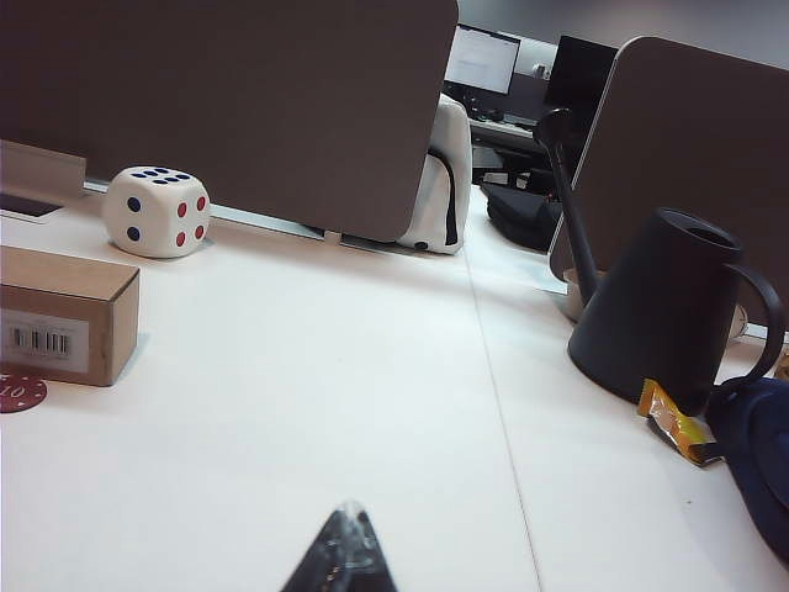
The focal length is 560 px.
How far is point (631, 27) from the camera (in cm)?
408.7
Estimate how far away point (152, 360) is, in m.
0.435
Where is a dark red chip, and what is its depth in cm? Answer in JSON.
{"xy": [22, 394], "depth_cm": 36.5}
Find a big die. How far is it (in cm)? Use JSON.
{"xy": [157, 206], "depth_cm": 58.1}
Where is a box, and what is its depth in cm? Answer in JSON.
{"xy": [67, 307], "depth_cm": 36.9}
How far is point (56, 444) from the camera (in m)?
0.335
